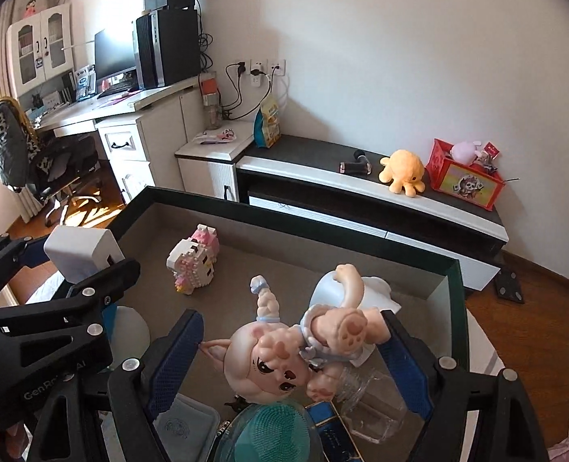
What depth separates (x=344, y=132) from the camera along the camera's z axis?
1109 millimetres

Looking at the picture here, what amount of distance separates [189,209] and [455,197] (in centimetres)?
106.7

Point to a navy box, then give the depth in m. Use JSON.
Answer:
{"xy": [344, 452], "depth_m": 0.097}

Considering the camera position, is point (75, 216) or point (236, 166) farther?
point (75, 216)

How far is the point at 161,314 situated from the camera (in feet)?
0.581

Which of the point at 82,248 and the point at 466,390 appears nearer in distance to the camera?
the point at 466,390

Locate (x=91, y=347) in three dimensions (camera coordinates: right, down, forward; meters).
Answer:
(-0.073, 0.042, 0.066)

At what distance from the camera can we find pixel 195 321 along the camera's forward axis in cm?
9.8

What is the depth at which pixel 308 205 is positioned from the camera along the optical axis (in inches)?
37.70

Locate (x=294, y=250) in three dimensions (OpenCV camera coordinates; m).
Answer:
(0.008, 0.016, 0.206)

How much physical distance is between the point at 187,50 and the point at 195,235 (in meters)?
1.141

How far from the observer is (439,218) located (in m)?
0.801

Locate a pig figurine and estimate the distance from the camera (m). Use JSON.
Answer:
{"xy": [283, 359], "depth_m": 0.087}

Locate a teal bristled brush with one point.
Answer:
(271,444)

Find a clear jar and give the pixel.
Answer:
(373, 404)

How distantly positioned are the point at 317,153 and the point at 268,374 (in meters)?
1.060

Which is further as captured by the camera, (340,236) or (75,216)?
(75,216)

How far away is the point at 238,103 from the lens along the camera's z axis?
1.140 metres

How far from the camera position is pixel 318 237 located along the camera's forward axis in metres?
0.190

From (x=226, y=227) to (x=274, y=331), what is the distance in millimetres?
133

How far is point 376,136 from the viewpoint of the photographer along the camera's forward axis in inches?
41.98
